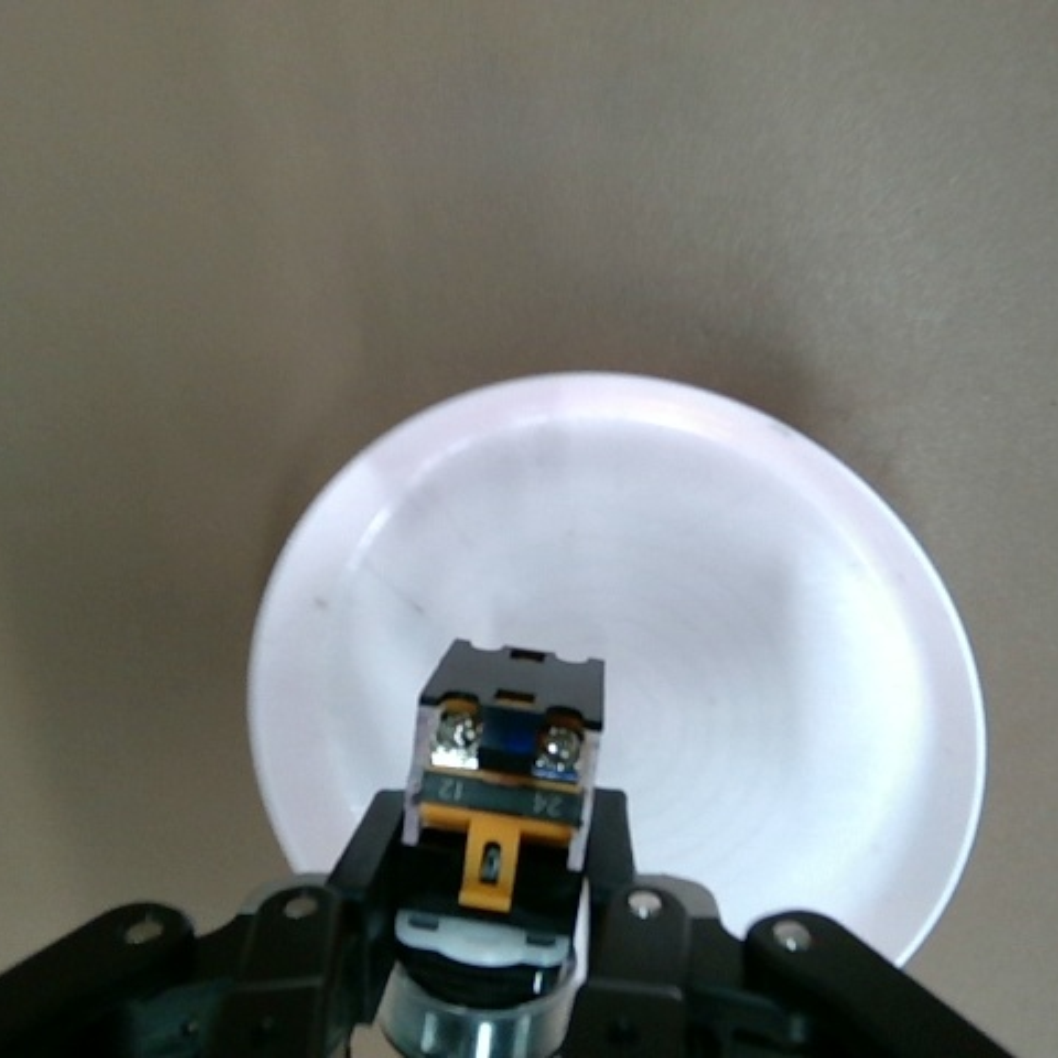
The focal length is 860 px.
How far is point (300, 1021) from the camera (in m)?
0.089
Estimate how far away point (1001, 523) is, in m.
0.207
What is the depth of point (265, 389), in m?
0.234
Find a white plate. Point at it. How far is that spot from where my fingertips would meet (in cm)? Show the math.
Where the fingertips would meet: at (502, 843), depth ≈ 16.4 cm
White plate: at (649, 527), depth ≈ 21.6 cm
Ahead = object depth − fingertip depth = 21.6 − 16.4 = 5.2 cm
Right of the fingertips ≈ 3.4 cm
Down from the fingertips ≈ -6.1 cm
Distance = √(ahead² + right² + down²) = √(5.2² + 3.4² + (-6.1)²) = 8.7 cm
